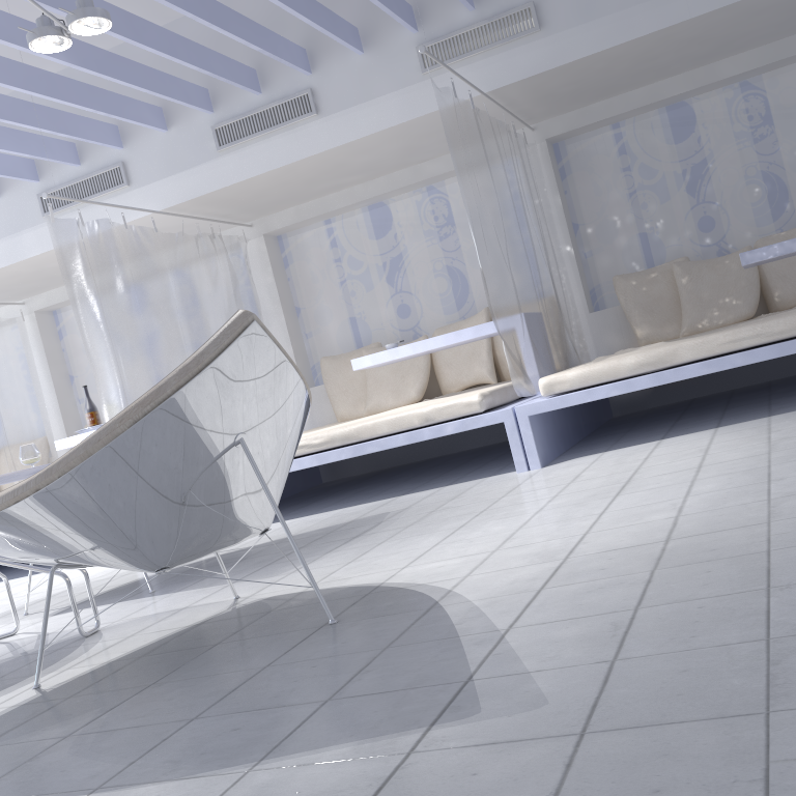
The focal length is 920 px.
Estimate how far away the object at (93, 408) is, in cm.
617.6
